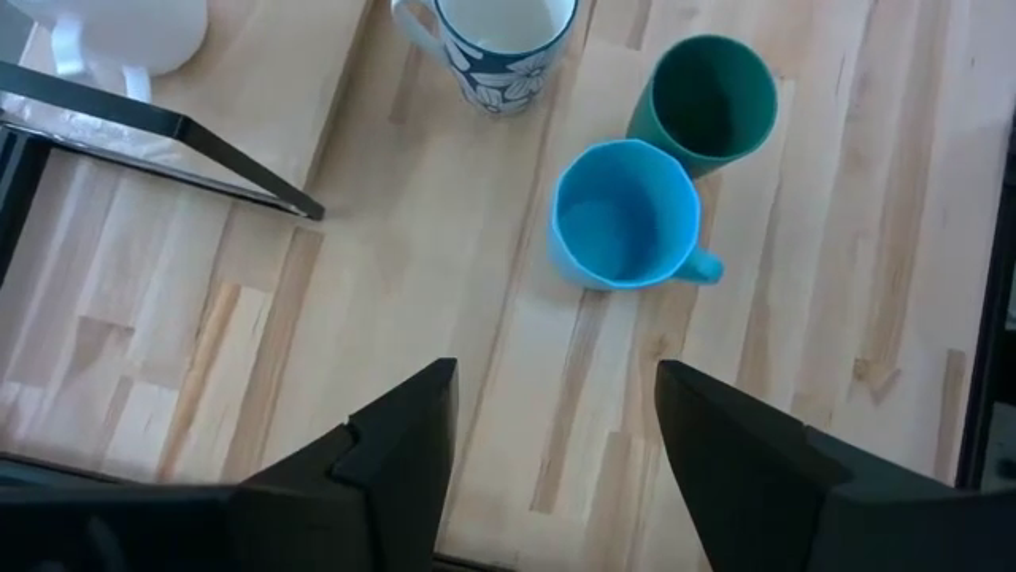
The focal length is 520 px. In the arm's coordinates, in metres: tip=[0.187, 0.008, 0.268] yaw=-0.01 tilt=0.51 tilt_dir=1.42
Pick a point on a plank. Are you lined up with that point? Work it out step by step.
Plank: at (262, 88)
Where the gripper would land: (500, 373)
Error right in the picture ≈ -0.161 m
Error up in the picture ≈ 0.189 m
Picture right, in the arm's axes = (cos(yaw), sin(yaw)) = (cos(-0.01), sin(-0.01)) = (1.000, -0.010)
Picture up, in the arm's axes = (-sin(yaw), cos(yaw)) = (0.010, 1.000)
Move = error right × picture right + error up × picture up = -0.161 × (1.000, -0.010) + 0.189 × (0.010, 1.000) = (-0.159, 0.191) m
New position = tip + move = (0.187, 0.008) + (-0.159, 0.191) = (0.028, 0.199) m
Length of the move = √((-0.159)² + 0.191²) = 0.249 m
Lined up (within 0.02 m)? 0.249 ≥ 0.02, so no
